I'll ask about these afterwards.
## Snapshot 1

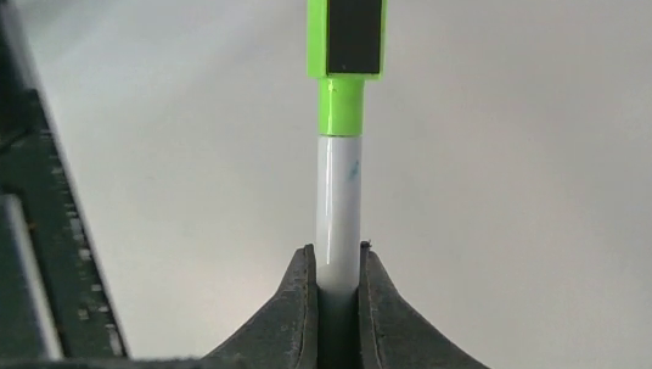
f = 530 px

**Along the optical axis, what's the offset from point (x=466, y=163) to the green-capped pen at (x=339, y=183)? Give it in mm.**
-219 millimetres.

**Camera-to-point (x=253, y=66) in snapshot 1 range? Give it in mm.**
404 millimetres.

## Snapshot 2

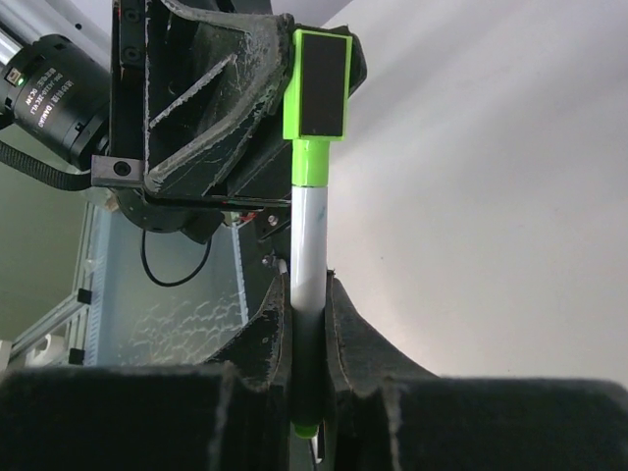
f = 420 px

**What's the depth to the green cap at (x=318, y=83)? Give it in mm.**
95 millimetres.

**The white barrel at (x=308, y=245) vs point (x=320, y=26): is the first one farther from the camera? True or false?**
False.

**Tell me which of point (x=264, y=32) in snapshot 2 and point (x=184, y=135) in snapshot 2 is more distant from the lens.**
Point (x=184, y=135) in snapshot 2.

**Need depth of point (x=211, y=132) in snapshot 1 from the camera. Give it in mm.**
400 millimetres.

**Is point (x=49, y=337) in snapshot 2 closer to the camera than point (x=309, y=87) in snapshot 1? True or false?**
False.

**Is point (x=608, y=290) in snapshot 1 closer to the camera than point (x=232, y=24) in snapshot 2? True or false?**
False.

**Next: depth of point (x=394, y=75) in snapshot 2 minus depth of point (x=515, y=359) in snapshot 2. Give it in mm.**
217 millimetres.

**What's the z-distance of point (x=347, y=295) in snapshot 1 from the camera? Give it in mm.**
106 millimetres.

